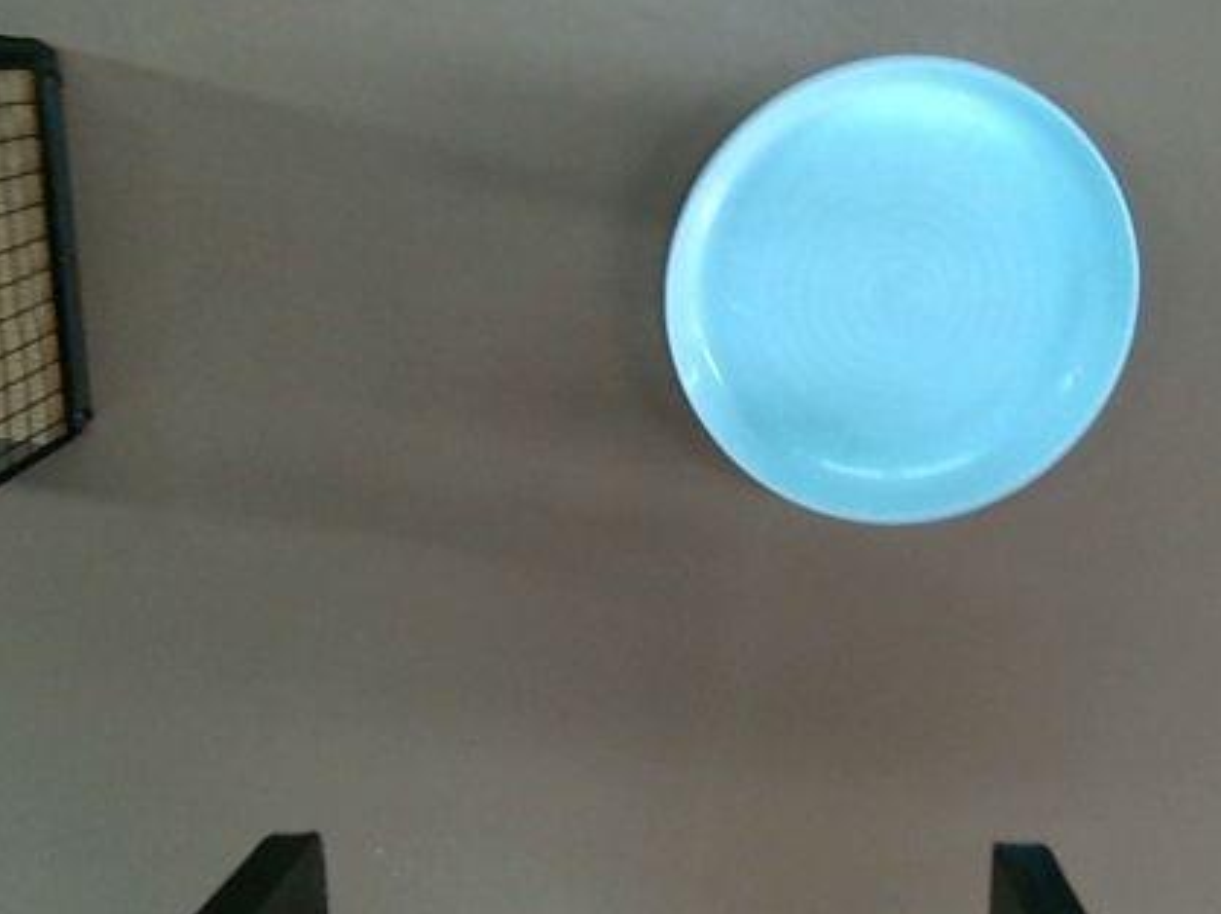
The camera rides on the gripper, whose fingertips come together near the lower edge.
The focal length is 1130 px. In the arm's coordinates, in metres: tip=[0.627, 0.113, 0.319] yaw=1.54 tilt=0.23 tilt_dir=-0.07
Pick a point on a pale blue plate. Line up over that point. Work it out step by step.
Pale blue plate: at (901, 281)
Spot straight below the gripper: (715, 341)
Gap right in the picture ≈ 0.075 m
Gap up in the picture ≈ 0.023 m
Picture right, in the arm's axes = (cos(yaw), sin(yaw)) = (cos(1.54), sin(1.54)) = (0.031, 1.000)
Picture up, in the arm's axes = (-sin(yaw), cos(yaw)) = (-1.000, 0.031)
Move = gap right * picture right + gap up * picture up = 0.075 * (0.031, 1.000) + 0.023 * (-1.000, 0.031) = (-0.021, 0.076) m
Goal = tip + move = (0.627, 0.113) + (-0.021, 0.076) = (0.606, 0.189) m
Distance to move = sqrt((-0.021)^2 + 0.076^2) = 0.079 m
Lined up to begin with (within 0.02 m)? 0.079 >= 0.02, so no
